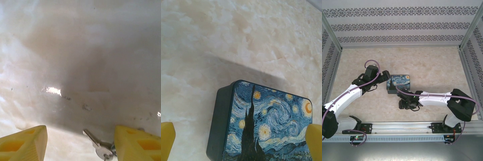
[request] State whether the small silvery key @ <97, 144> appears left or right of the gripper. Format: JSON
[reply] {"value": "right"}
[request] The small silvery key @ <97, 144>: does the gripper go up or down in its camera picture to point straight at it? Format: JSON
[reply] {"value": "down"}
